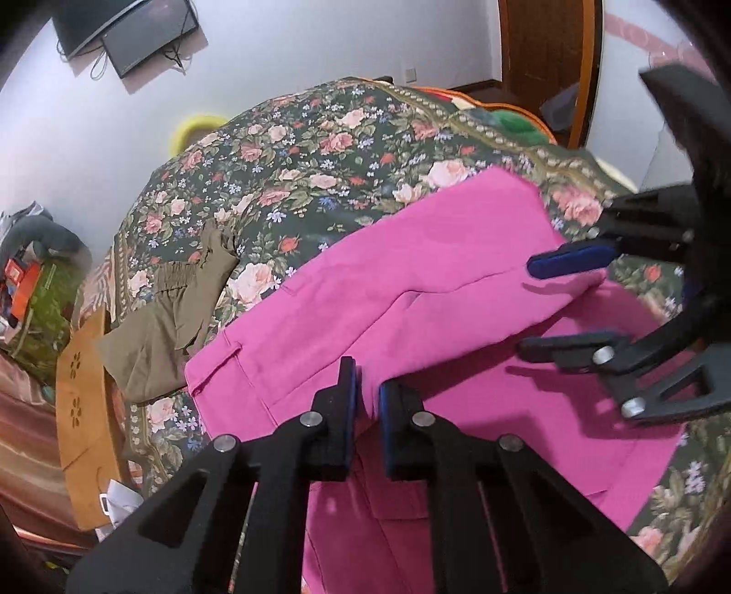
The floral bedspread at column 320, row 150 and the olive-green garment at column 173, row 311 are 35.4 cm apart.
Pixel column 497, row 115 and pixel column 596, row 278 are 33.0 cm apart.
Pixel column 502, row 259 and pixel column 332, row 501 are 18.2 cm apart.
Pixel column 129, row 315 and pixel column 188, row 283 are 13.8 cm apart.
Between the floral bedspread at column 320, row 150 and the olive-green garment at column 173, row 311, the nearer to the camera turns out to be the olive-green garment.
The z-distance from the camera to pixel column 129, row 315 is 35.5 cm.
